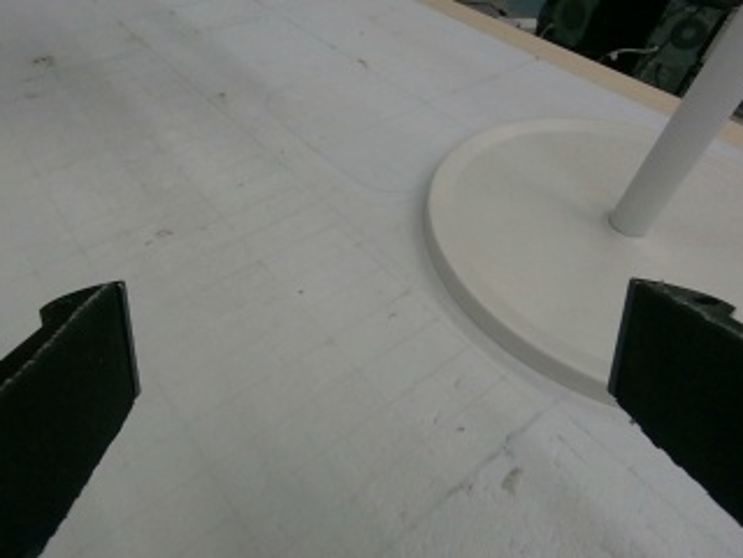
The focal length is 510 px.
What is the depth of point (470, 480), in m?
0.181
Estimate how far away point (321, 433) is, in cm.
19.3
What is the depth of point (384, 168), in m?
0.307
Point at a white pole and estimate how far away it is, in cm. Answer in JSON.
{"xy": [651, 191], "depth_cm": 23.6}
